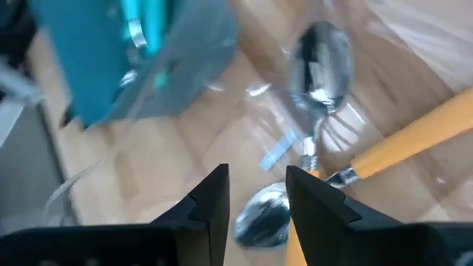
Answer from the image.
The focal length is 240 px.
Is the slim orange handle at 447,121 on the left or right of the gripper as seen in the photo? Right
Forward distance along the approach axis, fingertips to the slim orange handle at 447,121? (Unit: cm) 2.9 cm
